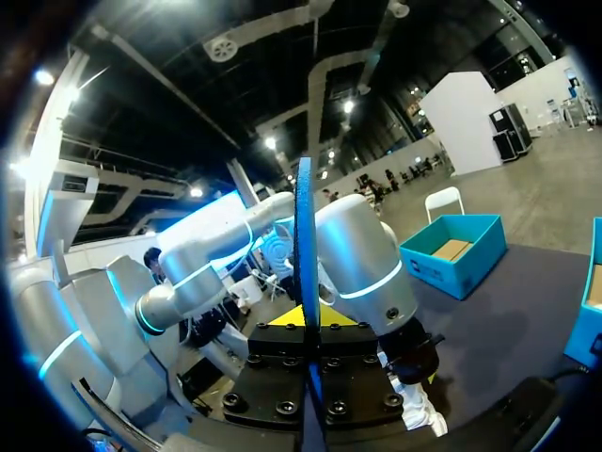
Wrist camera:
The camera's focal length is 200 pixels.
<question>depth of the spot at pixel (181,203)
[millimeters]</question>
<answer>5545 mm</answer>
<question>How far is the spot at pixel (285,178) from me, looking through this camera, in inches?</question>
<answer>277.0 in</answer>
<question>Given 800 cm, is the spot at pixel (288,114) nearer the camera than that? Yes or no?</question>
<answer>Yes</answer>
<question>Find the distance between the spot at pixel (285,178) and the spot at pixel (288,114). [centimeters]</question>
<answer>239.4 cm</answer>
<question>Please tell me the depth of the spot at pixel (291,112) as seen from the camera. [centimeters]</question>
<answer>535.7 cm</answer>
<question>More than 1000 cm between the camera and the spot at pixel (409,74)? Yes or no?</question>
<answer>No</answer>
